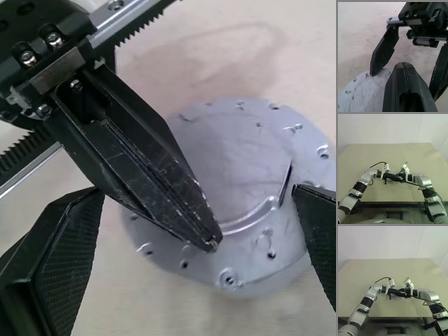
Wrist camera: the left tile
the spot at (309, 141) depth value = 11 centimeters.
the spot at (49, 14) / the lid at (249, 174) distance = 9 centimeters.
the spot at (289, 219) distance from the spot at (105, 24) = 10 centimeters.
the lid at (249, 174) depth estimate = 11 centimeters.
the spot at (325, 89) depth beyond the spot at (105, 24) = 6 centimeters.
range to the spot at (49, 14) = 9 centimeters.
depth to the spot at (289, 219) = 10 centimeters.
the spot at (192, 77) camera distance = 21 centimeters.
